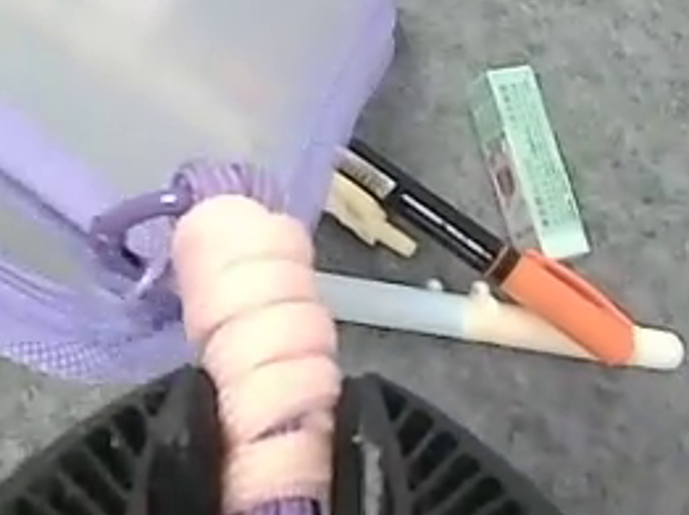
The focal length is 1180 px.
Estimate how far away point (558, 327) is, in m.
0.333
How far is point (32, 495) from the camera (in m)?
0.105
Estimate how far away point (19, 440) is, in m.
0.291
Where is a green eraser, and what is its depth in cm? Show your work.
Location: (508, 116)
Opposite edges: (494, 70), (553, 255)
Apparent size = √((553 - 494)² + (255 - 70)²) = 194 px
Physical size ≈ 5.8 cm
Depth = focal length × physical size / apparent size = 1180 × 5.8 / 194 = 35.3 cm
